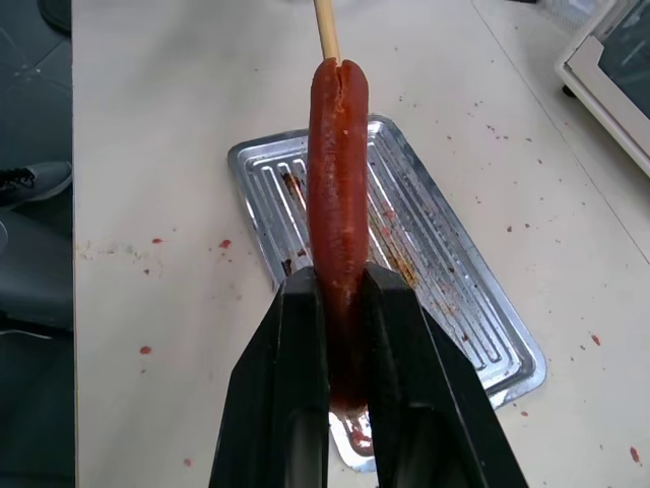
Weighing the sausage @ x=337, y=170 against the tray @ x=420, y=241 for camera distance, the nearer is the sausage.
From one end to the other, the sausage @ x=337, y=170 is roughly 8.6 centimetres.
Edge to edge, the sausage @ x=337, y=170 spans 1.4 centimetres.
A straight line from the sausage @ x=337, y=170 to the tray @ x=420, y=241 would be 19.7 centimetres long.
